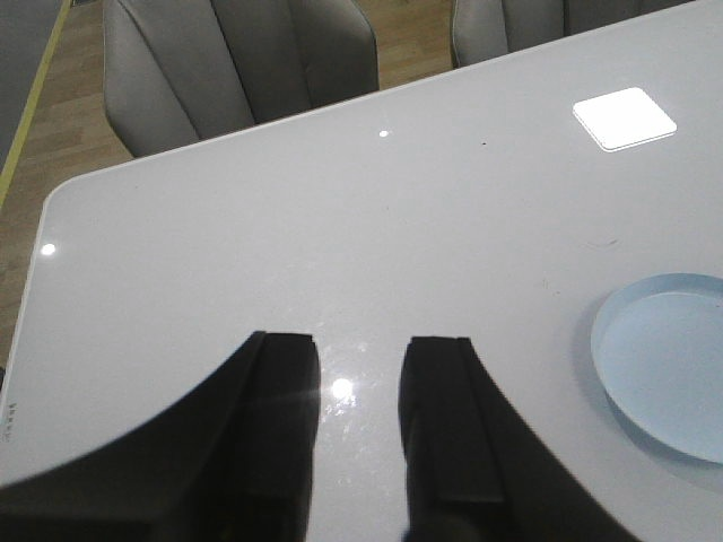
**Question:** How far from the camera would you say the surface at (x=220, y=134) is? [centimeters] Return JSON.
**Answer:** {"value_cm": 111.7}

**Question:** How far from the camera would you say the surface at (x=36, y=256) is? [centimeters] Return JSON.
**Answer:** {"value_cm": 75.0}

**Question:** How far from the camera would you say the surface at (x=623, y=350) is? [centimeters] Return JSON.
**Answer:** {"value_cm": 52.2}

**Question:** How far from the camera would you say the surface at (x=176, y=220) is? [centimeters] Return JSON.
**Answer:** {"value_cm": 75.2}

